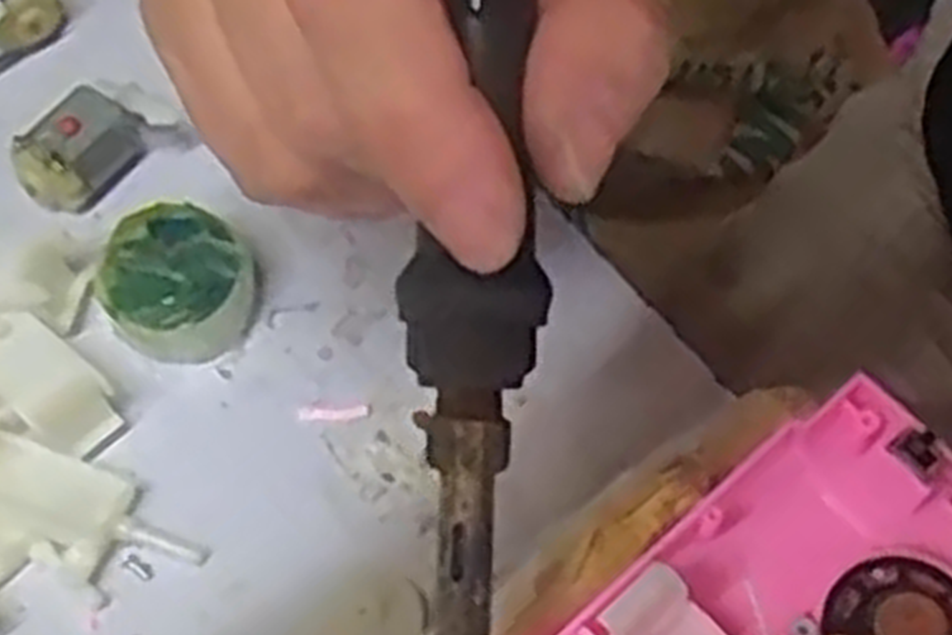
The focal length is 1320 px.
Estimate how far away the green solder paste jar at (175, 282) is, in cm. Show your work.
Endpoints: (94, 282), (257, 282)
Actual size ≈ 3.6 cm
Size in the image = 257 - 94 = 163 px
Distance from the camera = focal length × actual size / size in the image = 1320 × 3.6 / 163 = 29.2 cm
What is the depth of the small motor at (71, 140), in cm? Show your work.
Endpoints: (34, 200), (139, 114)
Actual size ≈ 3.2 cm
Size in the image = √((139 - 34)² + (200 - 114)²) = 136 px
Distance from the camera = focal length × actual size / size in the image = 1320 × 3.2 / 136 = 31.1 cm
